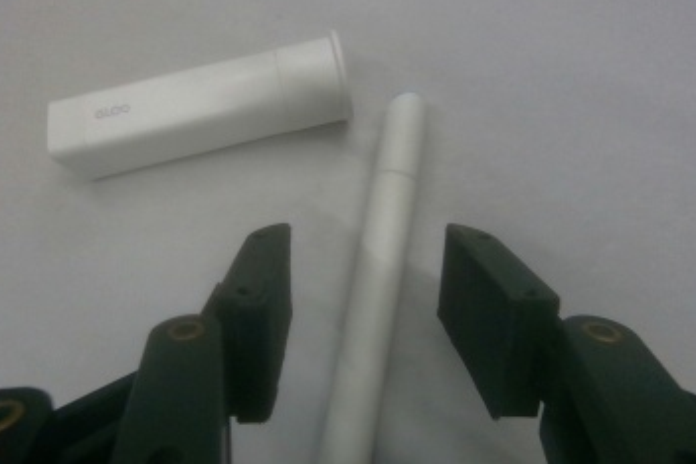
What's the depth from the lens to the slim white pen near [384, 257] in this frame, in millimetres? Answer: Depth: 120 millimetres.
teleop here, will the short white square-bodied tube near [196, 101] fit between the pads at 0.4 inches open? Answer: no
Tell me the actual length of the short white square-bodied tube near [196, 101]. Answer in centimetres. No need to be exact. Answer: My estimate is 9 centimetres.
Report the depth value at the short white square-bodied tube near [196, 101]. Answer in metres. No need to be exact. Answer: About 0.12 metres from the camera.
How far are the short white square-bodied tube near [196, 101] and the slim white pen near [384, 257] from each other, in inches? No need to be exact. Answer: 3 inches
